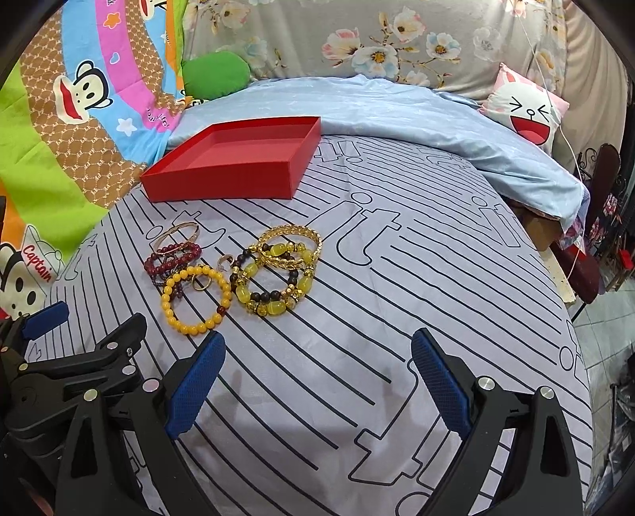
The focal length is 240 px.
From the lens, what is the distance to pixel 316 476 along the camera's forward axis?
0.341 ft

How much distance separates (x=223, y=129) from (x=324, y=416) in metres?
0.531

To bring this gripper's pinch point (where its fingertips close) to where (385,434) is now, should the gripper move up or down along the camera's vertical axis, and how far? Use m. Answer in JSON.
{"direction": "down", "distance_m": 0.064}

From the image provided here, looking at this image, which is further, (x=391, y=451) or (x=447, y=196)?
(x=447, y=196)

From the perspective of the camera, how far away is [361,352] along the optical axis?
16.0 centimetres

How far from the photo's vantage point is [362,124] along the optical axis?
420 mm

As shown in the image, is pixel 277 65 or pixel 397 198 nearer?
pixel 397 198

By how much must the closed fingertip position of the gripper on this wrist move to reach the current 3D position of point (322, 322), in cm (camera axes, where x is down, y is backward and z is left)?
(0.4, -4.8, -0.2)

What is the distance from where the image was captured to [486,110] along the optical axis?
710mm

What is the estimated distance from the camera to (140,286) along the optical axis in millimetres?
203

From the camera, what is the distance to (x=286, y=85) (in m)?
0.853

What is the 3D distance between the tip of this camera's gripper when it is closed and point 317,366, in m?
0.039

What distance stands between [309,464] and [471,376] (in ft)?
0.342

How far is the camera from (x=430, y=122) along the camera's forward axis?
476 millimetres

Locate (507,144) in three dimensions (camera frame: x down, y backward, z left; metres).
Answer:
(-0.335, -0.460, -0.515)

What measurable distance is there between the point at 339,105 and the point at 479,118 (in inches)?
23.69

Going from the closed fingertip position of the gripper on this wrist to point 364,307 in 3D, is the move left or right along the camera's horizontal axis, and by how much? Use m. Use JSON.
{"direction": "right", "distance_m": 0.034}

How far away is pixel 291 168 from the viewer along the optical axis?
261mm

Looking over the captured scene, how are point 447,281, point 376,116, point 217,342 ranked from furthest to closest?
1. point 376,116
2. point 447,281
3. point 217,342

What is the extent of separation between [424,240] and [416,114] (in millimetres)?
502

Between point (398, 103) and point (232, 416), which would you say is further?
point (398, 103)

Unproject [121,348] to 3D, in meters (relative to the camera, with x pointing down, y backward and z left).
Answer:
(0.044, -0.097, 0.108)

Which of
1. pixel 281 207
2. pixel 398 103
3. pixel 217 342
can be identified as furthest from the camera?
pixel 398 103

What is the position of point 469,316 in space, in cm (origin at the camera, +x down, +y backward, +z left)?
(4.0, -17.1, -12.3)

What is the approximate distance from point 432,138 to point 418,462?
520 mm

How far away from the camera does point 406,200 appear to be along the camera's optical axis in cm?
28.1

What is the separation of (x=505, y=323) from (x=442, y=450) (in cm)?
11.9
